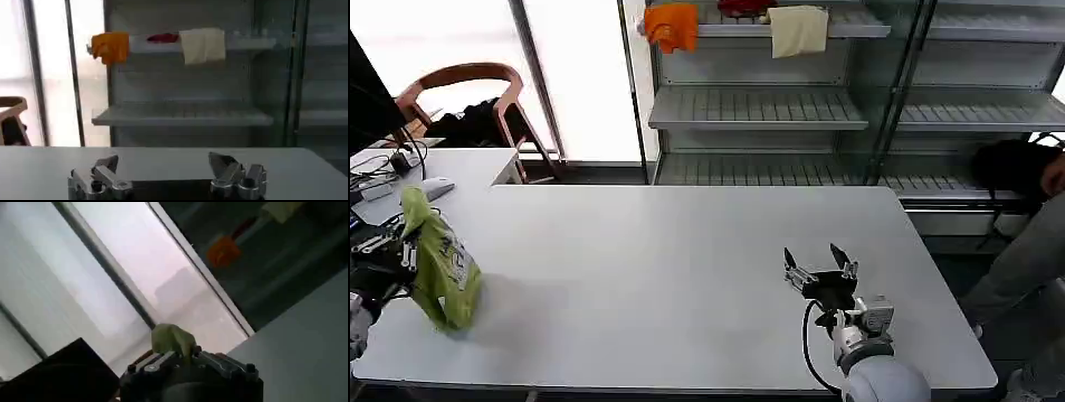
Q: Roughly how much farther back than the point at (x=260, y=5) is the point at (x=16, y=133)?
A: 0.26 metres
Q: Which of the point at (x=28, y=128) and the table at (x=16, y=180) is at the greater distance from the camera?
A: the point at (x=28, y=128)
Q: Can you tell me whether the point at (x=331, y=100) or the point at (x=311, y=114) is closer to the camera?
A: the point at (x=311, y=114)
Q: If I'm looking through this camera, how far away is the point at (x=40, y=36)?
A: 1.78 metres
Q: depth of the point at (x=63, y=178)
A: 0.47 metres
